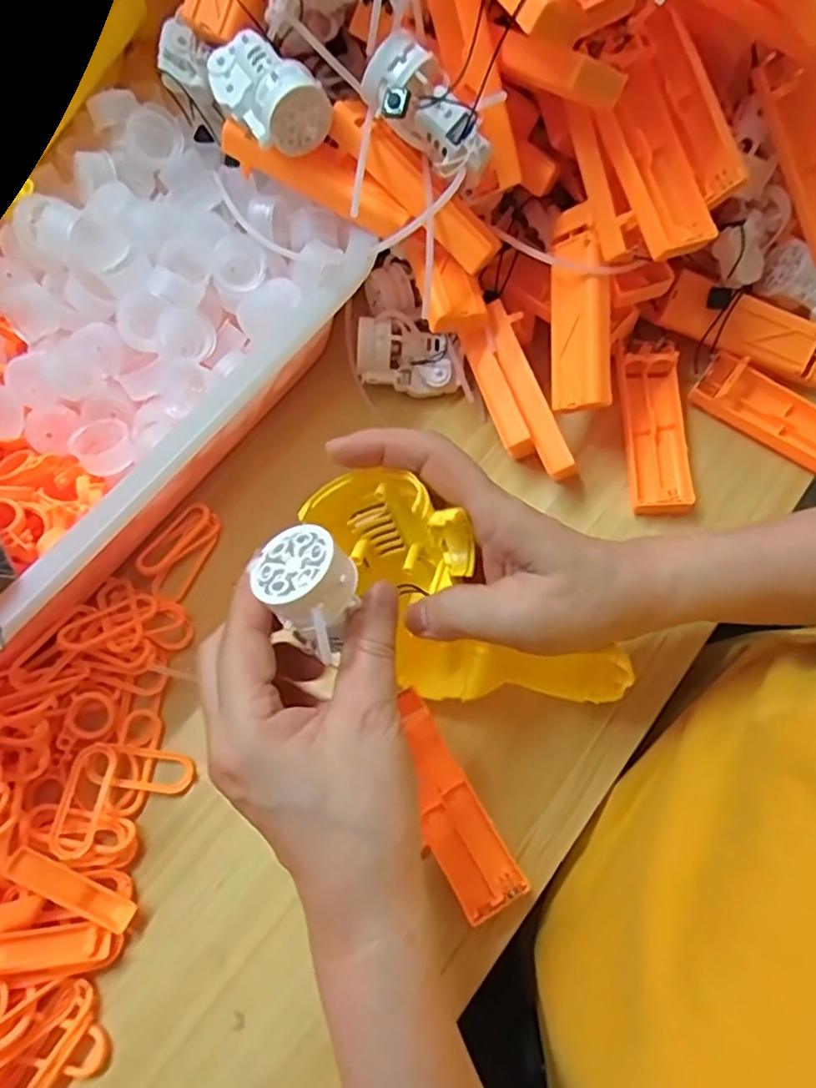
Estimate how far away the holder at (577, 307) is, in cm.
35.5
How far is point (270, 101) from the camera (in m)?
0.32
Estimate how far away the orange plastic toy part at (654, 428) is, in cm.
38.6
